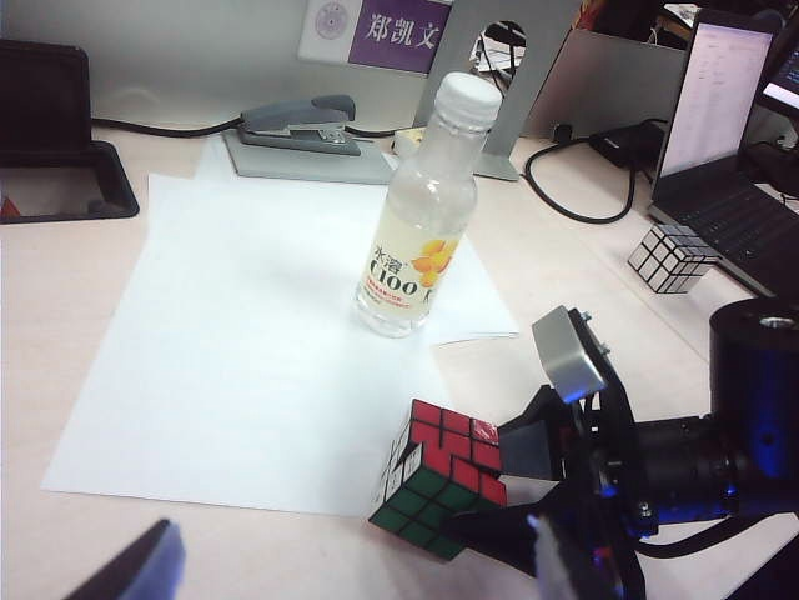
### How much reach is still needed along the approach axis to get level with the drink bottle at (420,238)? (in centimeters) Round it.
31

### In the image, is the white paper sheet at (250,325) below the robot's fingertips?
no

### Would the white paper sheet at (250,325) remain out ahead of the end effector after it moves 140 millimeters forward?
yes

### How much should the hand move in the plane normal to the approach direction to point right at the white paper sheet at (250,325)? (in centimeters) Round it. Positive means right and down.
(-11, 14)

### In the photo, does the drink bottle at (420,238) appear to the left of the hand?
no

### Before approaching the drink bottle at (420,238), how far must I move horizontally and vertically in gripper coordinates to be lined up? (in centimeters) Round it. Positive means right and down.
(1, 7)

